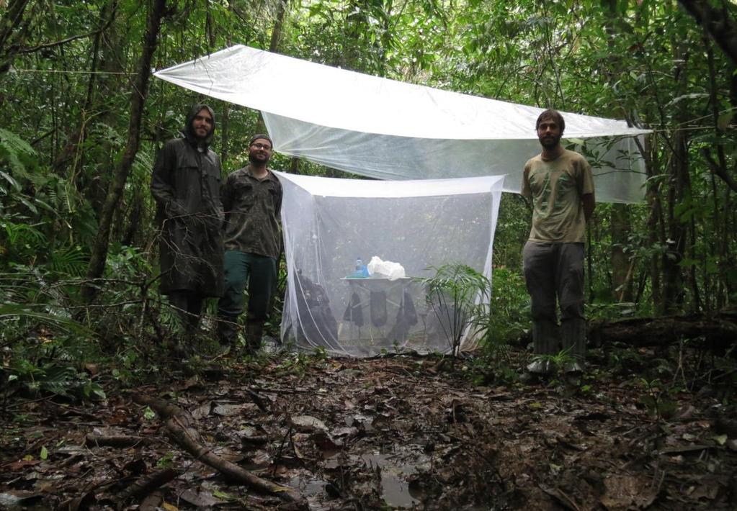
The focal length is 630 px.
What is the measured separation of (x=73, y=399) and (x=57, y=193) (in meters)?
1.73

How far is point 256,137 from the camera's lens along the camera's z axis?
391cm

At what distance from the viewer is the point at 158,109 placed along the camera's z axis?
14.6 ft

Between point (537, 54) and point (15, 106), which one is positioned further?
point (537, 54)

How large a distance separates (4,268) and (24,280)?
122 cm

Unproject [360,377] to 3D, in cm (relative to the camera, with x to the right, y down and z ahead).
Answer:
(-4, 65, 331)

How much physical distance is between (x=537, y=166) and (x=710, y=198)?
0.86 metres

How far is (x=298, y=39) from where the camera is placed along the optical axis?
603 centimetres

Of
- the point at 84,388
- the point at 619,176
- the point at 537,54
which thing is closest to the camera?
the point at 84,388

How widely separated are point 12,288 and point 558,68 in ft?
15.5

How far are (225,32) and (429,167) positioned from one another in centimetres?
167

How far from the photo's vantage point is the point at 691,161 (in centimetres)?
385

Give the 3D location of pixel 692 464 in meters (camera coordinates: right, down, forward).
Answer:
(0.86, 0.55, 1.66)

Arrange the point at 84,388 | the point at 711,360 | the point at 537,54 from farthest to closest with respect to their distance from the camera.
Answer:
the point at 537,54 → the point at 711,360 → the point at 84,388

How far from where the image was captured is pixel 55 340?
7.53ft

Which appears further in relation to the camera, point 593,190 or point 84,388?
point 593,190

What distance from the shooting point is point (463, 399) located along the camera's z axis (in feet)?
8.70

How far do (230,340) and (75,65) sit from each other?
216 centimetres

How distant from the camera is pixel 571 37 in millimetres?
5066

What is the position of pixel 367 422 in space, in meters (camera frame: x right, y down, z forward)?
(-0.01, 0.61, 2.29)

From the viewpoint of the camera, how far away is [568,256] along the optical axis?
10.6ft

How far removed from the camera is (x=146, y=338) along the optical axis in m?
2.71

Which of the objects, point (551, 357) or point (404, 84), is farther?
point (404, 84)
